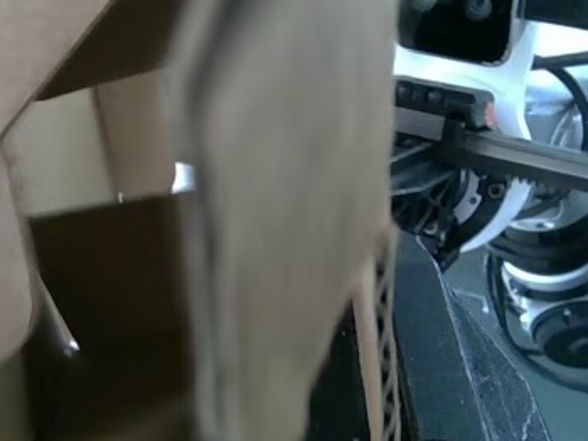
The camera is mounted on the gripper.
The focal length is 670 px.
Prompt: Depth-wise, point (513, 170) or point (420, 367): which comes first? Reply in plain English.
Response: Point (420, 367).

Prompt: Distance of point (332, 46) from the lens? Measure in cm. Reply in plain English.
Response: Maybe 6.0 cm.

Prompt: Hey, which is nearer the camera, point (415, 376) or point (449, 246)? Reply in plain English.
Response: Looks like point (415, 376).

Prompt: How far away does point (411, 249) sit from the point where this was shot? Measure in cm. Reply in plain English.
Response: It's 8.4 cm away.

